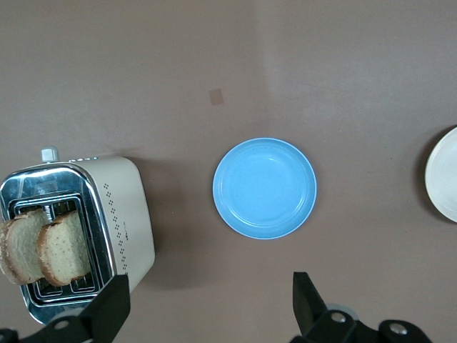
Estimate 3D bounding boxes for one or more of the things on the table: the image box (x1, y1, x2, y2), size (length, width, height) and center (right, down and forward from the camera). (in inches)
- blue plate: [213, 138, 317, 239], [7.7, 7.7, 0.7], [2.8, 1.4, 21.6] in

